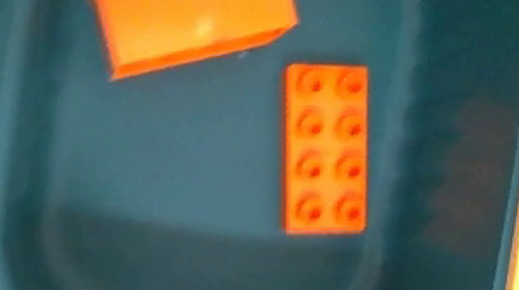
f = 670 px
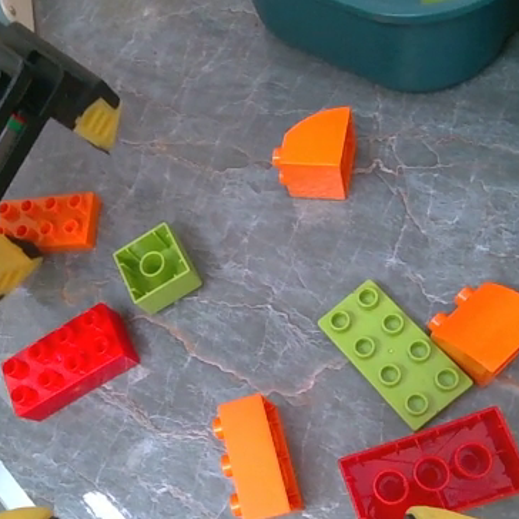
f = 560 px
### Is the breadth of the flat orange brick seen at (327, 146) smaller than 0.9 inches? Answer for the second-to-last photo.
no

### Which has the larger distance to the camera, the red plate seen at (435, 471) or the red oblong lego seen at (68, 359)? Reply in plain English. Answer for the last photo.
Between the red plate seen at (435, 471) and the red oblong lego seen at (68, 359), the object deeper in the scene is the red oblong lego.

